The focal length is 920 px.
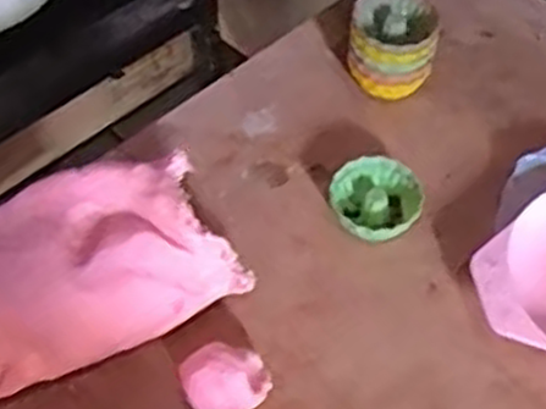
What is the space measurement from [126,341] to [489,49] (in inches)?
15.24

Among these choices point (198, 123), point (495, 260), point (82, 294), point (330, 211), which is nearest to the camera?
point (82, 294)

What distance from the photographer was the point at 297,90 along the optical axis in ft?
2.334

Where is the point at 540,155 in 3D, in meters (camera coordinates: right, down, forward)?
(0.189, -0.035, 0.639)

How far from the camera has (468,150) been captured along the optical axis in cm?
67.0

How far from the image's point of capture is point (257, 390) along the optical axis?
527mm

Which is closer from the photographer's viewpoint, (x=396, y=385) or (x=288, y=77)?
(x=396, y=385)

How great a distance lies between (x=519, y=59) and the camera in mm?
733

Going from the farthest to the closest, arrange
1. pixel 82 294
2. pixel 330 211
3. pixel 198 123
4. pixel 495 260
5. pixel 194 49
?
1. pixel 194 49
2. pixel 198 123
3. pixel 330 211
4. pixel 495 260
5. pixel 82 294

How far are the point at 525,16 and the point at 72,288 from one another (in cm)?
46.0

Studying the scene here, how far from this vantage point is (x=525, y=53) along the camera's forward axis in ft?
2.418

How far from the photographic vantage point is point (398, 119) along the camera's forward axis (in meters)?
0.691

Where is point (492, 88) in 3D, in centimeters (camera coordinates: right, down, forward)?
(17.2, -9.1, 71.2)

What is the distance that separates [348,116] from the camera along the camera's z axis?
2.279 feet

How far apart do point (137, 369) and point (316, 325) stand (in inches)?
4.64

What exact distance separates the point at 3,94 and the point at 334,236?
343 mm

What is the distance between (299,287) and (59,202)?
0.165 meters

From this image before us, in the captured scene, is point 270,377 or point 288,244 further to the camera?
point 288,244

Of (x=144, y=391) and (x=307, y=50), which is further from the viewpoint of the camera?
(x=307, y=50)

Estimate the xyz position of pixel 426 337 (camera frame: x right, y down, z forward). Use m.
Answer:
(0.098, 0.085, 0.578)

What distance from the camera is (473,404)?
1.802 feet

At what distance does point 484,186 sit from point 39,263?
0.313 metres

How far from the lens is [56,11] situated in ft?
2.963
